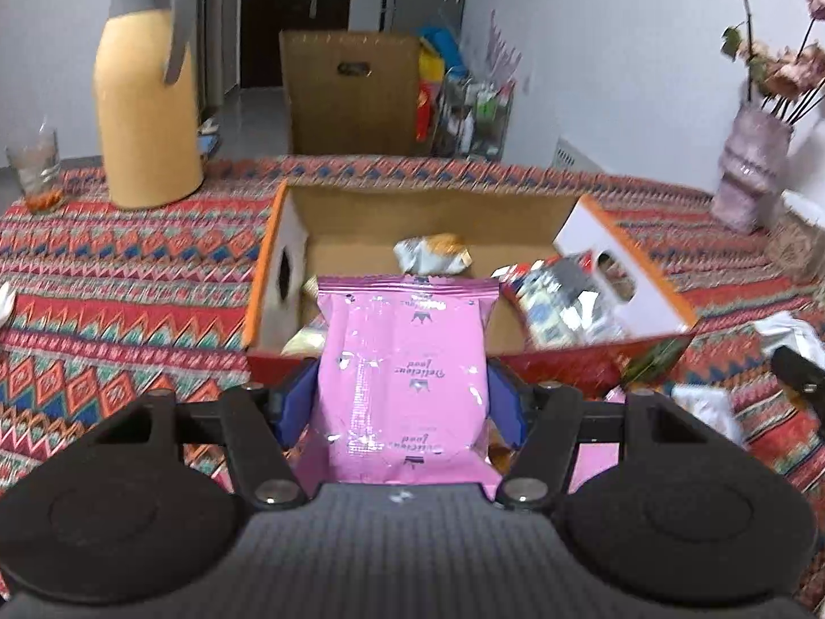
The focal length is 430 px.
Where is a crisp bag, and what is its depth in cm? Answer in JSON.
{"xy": [401, 402], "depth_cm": 13.4}
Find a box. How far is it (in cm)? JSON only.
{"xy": [322, 229], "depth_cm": 43.7}
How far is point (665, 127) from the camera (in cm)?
99.0
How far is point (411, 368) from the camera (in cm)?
14.3
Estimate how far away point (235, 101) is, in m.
3.827
